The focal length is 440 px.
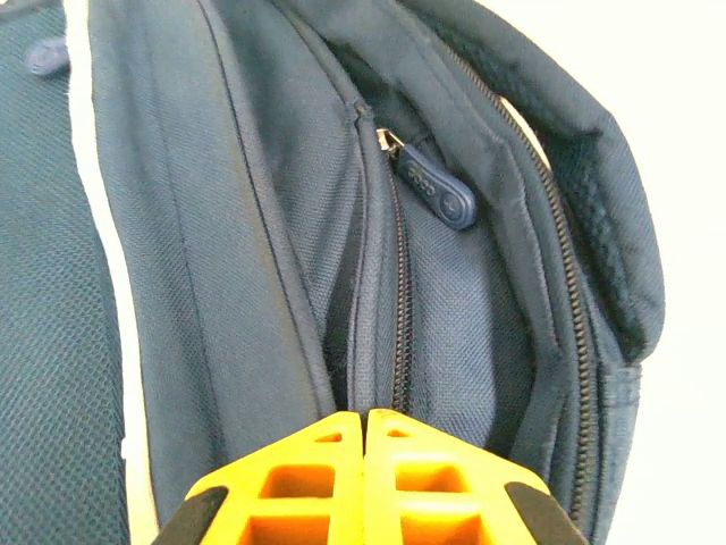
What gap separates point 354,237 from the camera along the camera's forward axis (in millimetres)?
118

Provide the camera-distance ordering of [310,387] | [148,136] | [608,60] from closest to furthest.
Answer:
[310,387]
[148,136]
[608,60]

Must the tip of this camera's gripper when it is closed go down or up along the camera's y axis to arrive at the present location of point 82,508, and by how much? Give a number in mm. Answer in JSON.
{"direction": "down", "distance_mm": 29}

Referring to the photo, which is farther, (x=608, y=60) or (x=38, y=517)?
(x=608, y=60)

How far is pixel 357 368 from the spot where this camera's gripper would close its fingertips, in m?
0.014

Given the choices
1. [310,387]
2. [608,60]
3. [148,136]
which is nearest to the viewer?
[310,387]

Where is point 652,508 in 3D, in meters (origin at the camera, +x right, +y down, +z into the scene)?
(0.094, 0.076, 0.139)

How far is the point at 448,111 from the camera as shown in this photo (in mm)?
117

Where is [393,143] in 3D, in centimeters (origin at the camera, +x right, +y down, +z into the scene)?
(1.0, -3.7, 12.9)

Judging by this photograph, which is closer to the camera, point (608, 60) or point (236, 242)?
point (236, 242)

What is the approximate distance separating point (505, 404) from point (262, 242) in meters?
0.074

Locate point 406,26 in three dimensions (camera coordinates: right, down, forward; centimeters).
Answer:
(1.3, -6.7, 12.2)

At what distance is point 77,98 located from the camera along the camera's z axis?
0.466 ft

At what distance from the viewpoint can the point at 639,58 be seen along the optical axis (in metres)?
0.178

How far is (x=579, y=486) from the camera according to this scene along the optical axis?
3.79 inches

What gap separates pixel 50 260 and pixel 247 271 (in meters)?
0.075

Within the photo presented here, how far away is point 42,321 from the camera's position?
0.437ft

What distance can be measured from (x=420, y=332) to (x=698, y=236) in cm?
11.6

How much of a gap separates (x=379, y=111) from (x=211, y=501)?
113 millimetres

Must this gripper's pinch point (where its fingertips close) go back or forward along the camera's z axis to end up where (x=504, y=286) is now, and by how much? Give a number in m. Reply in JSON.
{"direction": "forward", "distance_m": 0.026}

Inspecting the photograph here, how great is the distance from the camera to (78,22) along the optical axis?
148 millimetres

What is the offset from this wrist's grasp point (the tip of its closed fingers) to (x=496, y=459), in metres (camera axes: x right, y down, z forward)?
(0.021, -0.004, -0.024)

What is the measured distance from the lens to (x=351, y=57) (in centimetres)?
13.7

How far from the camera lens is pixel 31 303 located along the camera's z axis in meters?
0.136

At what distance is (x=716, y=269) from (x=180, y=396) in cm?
17.8

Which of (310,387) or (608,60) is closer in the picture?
(310,387)

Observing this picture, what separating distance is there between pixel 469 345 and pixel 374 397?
31mm
